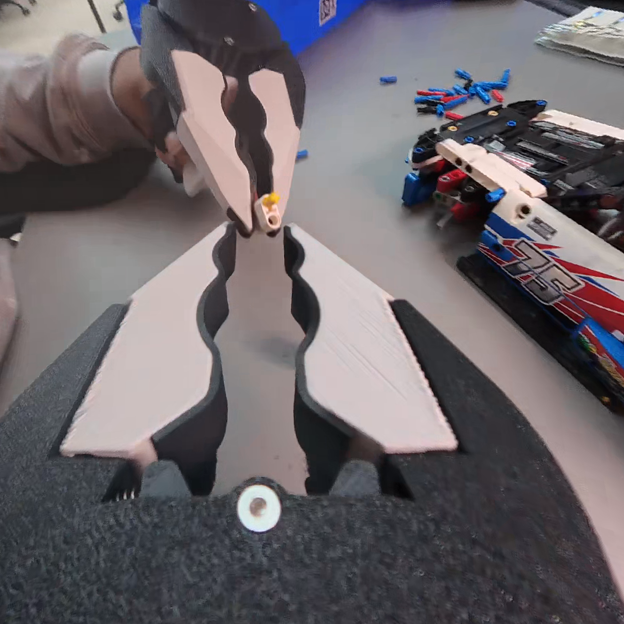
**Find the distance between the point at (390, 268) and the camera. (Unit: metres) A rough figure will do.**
0.24 m.

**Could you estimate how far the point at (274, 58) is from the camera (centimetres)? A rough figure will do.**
Estimated at 20 cm.

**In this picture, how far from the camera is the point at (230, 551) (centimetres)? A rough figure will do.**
It's roughly 5 cm from the lens.

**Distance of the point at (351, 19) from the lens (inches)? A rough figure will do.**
Approximately 19 in.

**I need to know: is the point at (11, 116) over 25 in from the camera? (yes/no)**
No

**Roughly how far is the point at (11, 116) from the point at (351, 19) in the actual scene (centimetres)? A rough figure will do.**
Close to 43 cm.

